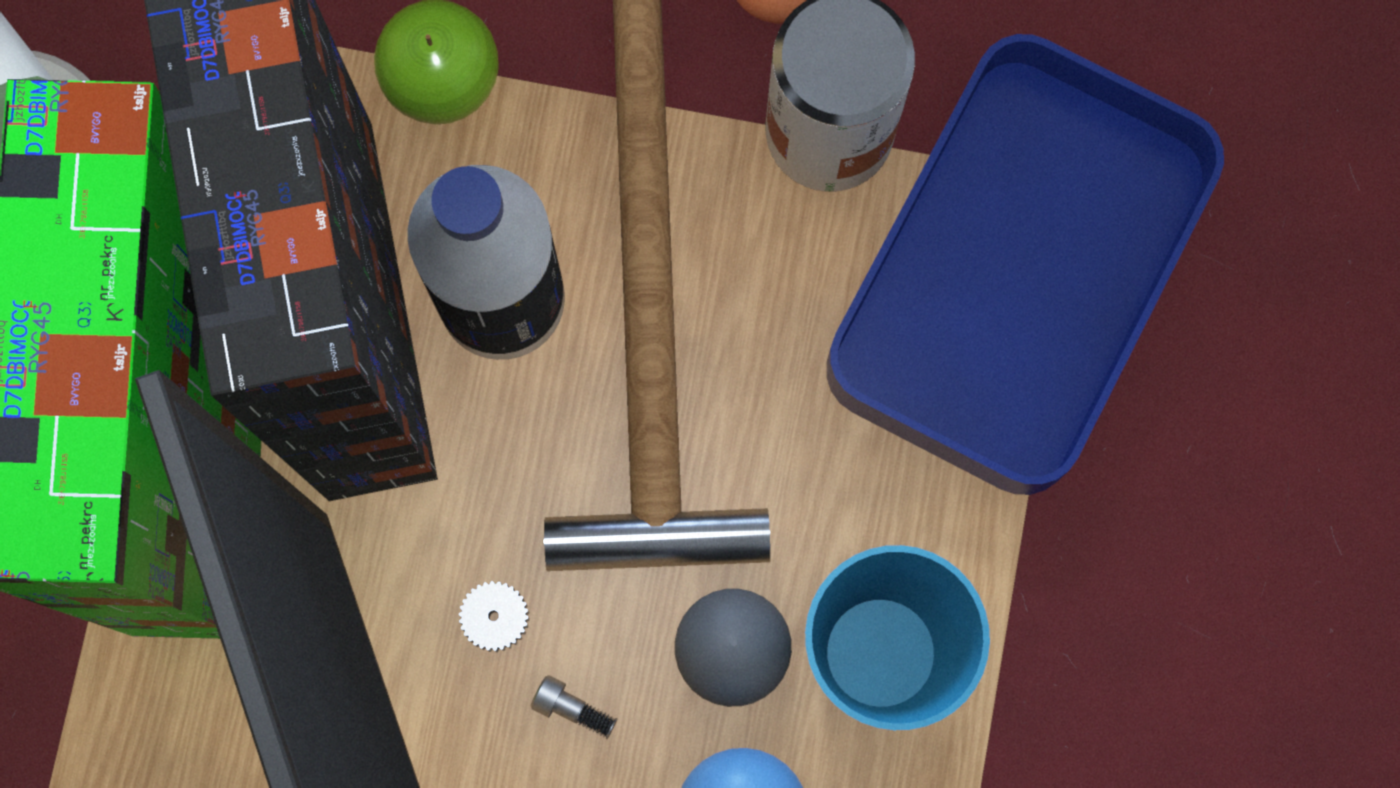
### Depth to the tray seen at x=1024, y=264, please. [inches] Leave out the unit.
46.8

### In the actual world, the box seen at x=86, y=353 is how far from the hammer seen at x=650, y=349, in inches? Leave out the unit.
13.0

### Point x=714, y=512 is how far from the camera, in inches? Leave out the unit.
45.2

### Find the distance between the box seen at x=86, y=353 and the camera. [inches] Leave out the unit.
35.6

